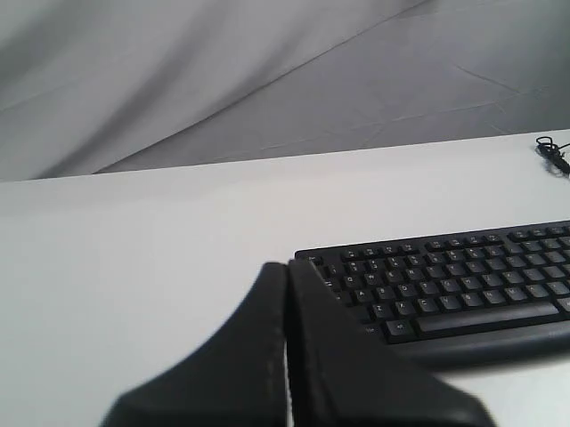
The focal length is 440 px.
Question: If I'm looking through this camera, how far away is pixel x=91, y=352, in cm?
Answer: approximately 36.0cm

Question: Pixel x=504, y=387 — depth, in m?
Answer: approximately 0.313m

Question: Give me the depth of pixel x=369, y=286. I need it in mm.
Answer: approximately 364mm

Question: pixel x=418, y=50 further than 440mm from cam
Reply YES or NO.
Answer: YES

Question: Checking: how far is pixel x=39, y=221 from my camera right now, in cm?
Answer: approximately 53.5cm

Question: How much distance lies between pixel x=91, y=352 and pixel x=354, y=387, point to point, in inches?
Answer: approximately 14.1in

